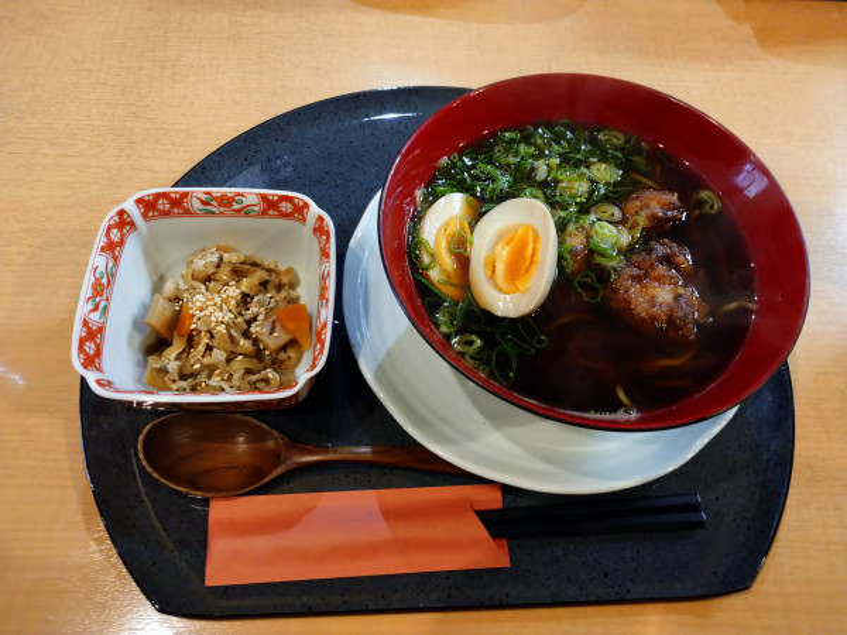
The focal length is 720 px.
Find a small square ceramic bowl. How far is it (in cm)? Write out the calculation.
Pixel: (164, 256)
Edges: (74, 332), (333, 230)
Size in pixels = √((333 - 74)² + (332 - 230)²) = 278 px
Real size ≈ 15.0 cm
Depth = focal length × real size / size in pixels = 720 × 15.0 / 278 = 38.8 cm
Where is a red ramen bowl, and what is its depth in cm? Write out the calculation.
Pixel: (662, 134)
Edges: (412, 138), (806, 304)
Size in pixels = √((806 - 412)² + (304 - 138)²) = 428 px
Real size ≈ 21.9 cm
Depth = focal length × real size / size in pixels = 720 × 21.9 / 428 = 36.8 cm
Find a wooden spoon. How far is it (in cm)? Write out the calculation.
Pixel: (249, 455)
Edges: (139, 449), (463, 472)
Size in pixels = √((463 - 139)² + (472 - 449)²) = 325 px
Real size ≈ 16.6 cm
Depth = focal length × real size / size in pixels = 720 × 16.6 / 325 = 36.8 cm
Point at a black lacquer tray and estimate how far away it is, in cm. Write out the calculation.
Pixel: (357, 415)
Edges: (81, 387), (758, 562)
Size in pixels = √((758 - 81)² + (562 - 387)²) = 699 px
Real size ≈ 36.1 cm
Depth = focal length × real size / size in pixels = 720 × 36.1 / 699 = 37.2 cm
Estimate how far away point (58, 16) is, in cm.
51.2
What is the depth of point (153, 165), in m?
0.466
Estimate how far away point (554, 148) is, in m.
0.410
